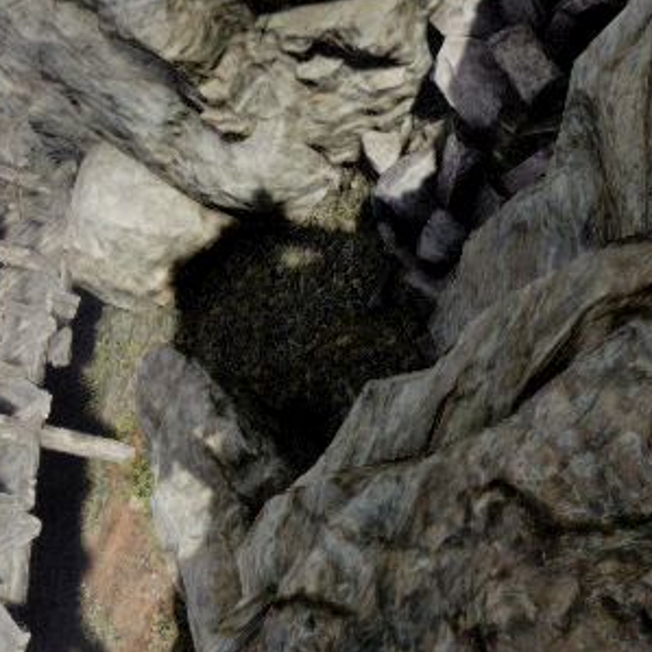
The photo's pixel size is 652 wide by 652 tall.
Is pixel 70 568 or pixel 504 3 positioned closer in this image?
pixel 504 3

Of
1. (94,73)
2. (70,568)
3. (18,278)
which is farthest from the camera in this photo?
(18,278)

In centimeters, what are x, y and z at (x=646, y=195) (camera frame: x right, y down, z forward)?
(169, -69, 345)

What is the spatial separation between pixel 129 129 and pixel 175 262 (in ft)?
8.71

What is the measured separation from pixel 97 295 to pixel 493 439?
612 inches

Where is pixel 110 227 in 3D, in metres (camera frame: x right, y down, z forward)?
(-4.13, -1.95, 14.58)

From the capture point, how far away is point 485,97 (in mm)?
8992

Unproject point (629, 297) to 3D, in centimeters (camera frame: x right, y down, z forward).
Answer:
(97, -9, 210)

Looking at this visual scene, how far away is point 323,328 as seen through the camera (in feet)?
38.7

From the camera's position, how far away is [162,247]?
14.5 m

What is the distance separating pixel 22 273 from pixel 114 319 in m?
2.09

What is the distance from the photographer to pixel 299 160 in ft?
39.7

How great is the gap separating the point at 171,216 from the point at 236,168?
2.47 m

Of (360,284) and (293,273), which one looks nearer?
(360,284)

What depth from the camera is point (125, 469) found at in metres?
14.7

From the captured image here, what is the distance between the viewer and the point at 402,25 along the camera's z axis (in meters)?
10.1

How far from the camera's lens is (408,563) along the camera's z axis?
88.6 inches

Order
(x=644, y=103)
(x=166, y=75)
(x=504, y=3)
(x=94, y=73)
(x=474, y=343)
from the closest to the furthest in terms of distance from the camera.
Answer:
1. (x=474, y=343)
2. (x=644, y=103)
3. (x=504, y=3)
4. (x=166, y=75)
5. (x=94, y=73)

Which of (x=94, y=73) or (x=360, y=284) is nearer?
(x=360, y=284)

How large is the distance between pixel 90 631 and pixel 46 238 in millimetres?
8534

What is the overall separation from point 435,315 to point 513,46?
3568 millimetres

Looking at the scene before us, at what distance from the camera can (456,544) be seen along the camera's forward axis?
6.92 feet

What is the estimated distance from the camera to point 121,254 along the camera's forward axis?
14934 millimetres
